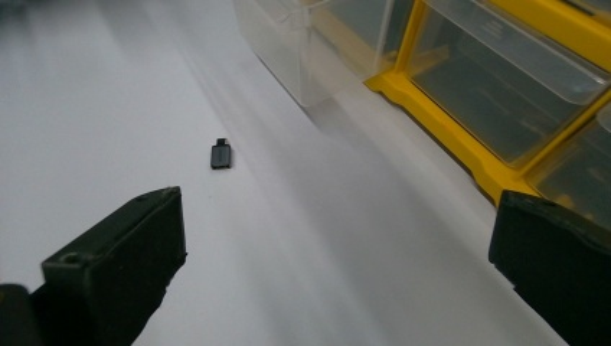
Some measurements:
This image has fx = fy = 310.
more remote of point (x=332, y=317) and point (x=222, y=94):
point (x=222, y=94)
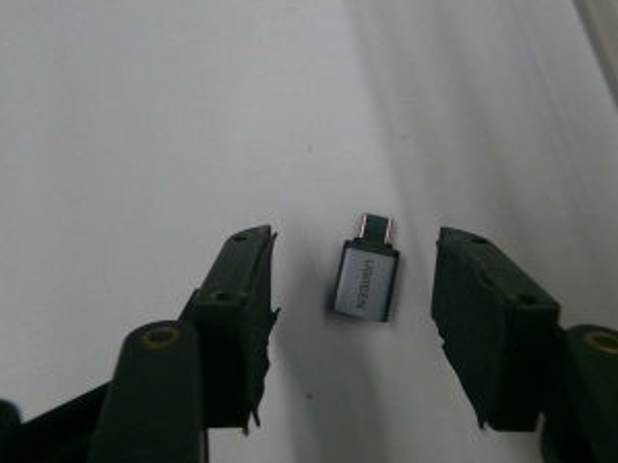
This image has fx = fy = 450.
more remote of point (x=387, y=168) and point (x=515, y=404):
point (x=387, y=168)
